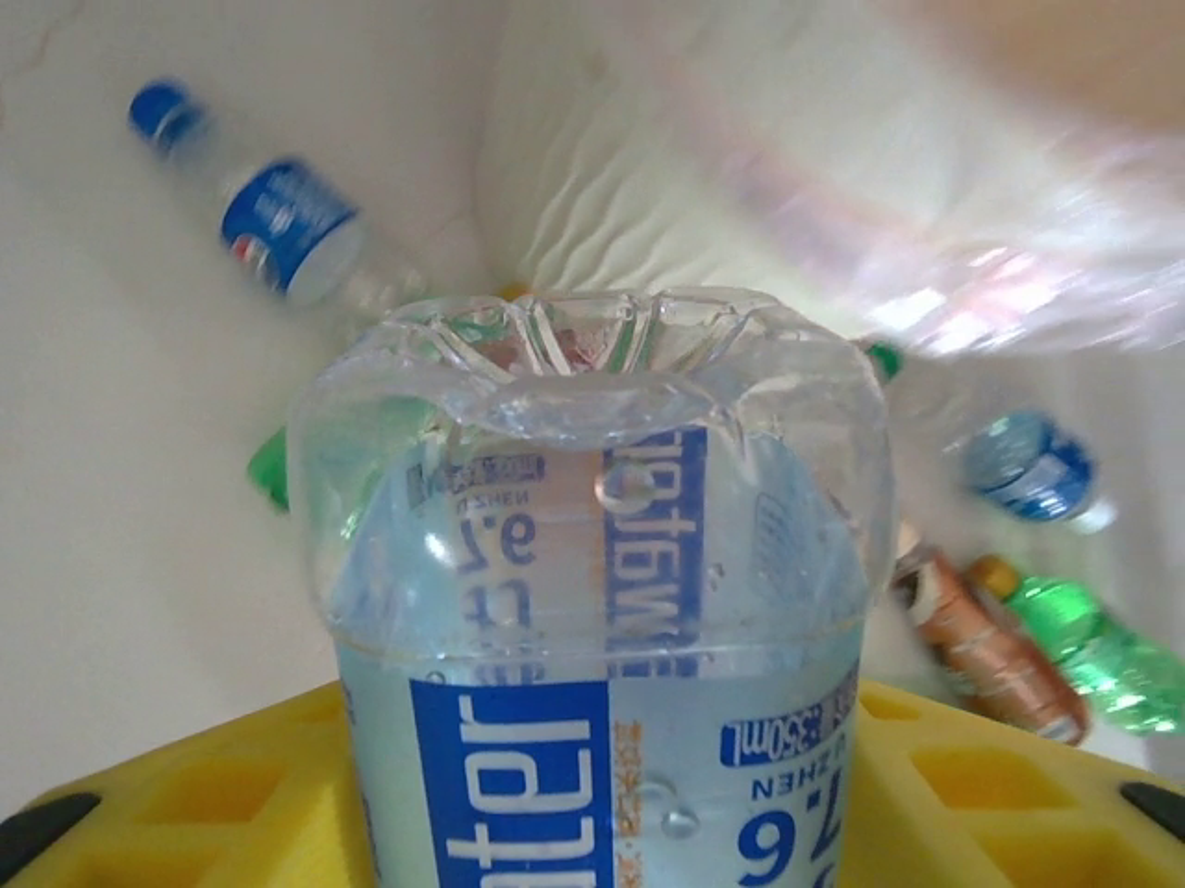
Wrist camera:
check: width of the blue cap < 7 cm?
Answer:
yes
